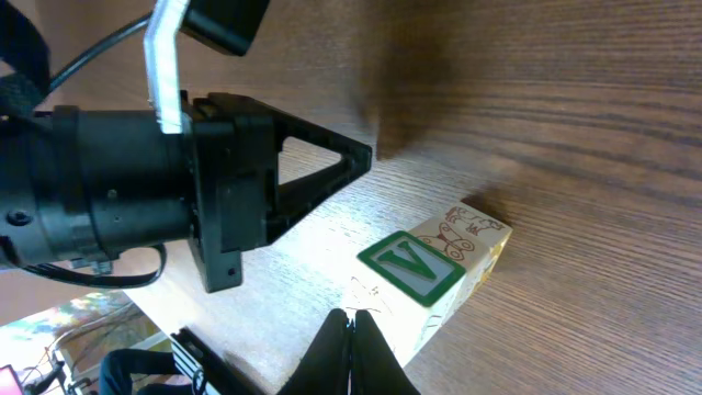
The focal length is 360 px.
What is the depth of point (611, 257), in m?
0.148
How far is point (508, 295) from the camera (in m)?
0.182
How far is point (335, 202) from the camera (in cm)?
24.7
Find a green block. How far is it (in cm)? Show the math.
Location: (403, 259)
Edge pixels: (380, 241), (447, 289)
Size in the image = √((447 − 380)² + (289 − 241)²) = 82 px
True size ≈ 2.8 cm
Depth = focal length × true size / size in the image = 360 × 2.8 / 82 = 12.3 cm
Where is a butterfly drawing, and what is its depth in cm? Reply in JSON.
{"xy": [446, 241], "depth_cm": 14.2}
